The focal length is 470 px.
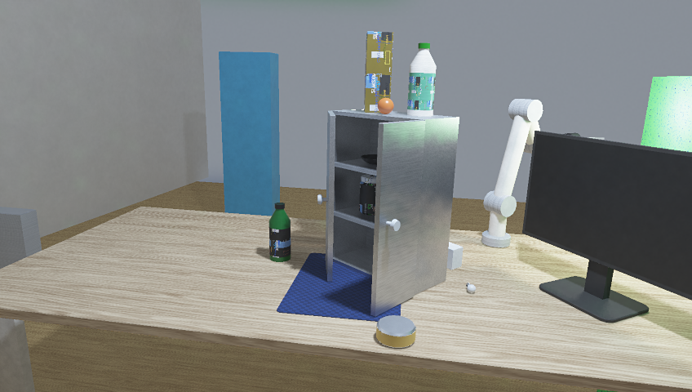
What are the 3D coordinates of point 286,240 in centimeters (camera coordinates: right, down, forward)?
(-18.1, 13.4, 141.9)

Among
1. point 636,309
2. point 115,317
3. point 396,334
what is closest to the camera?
point 396,334

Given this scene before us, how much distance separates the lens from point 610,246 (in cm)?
116.9

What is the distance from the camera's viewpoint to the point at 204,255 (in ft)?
4.814

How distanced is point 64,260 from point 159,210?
559 millimetres

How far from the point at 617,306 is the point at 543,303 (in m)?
0.176

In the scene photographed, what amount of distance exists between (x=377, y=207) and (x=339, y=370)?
1.510 meters

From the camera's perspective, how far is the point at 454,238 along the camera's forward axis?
1678 mm

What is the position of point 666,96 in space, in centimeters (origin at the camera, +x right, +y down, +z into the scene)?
(99.6, -30.8, 146.4)

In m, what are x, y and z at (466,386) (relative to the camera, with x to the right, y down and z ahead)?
(0.564, 0.893, 2.206)

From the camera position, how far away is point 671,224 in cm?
103.5

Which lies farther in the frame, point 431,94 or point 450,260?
point 450,260

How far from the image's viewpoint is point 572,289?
126.8 centimetres

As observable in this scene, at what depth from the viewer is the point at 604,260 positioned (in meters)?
1.188

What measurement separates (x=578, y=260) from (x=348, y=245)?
0.733 metres

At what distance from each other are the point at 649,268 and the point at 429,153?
56.8 cm

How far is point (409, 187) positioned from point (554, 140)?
0.482 metres

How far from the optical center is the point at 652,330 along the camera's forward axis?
108.7 cm

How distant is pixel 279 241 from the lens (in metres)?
1.411

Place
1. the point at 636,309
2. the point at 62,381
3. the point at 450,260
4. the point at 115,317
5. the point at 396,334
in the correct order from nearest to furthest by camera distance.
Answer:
the point at 396,334
the point at 115,317
the point at 636,309
the point at 450,260
the point at 62,381

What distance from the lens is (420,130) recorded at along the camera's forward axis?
3.600ft

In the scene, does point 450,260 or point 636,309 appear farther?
point 450,260

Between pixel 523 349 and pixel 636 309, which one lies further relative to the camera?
pixel 636 309
